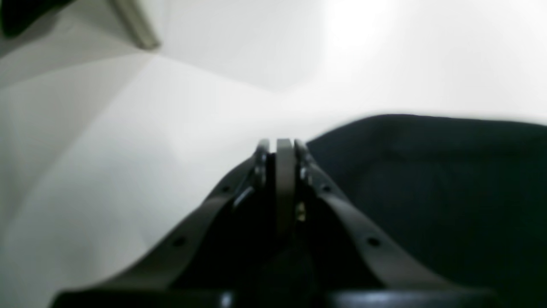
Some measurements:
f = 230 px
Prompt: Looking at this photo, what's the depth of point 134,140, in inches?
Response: 9.0 inches

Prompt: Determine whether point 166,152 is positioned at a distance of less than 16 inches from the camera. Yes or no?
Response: yes

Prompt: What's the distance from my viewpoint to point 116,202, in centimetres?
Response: 21.5 centimetres

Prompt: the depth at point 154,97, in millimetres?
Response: 237 millimetres

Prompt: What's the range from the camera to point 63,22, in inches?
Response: 9.9 inches

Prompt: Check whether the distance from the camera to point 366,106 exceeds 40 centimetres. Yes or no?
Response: no

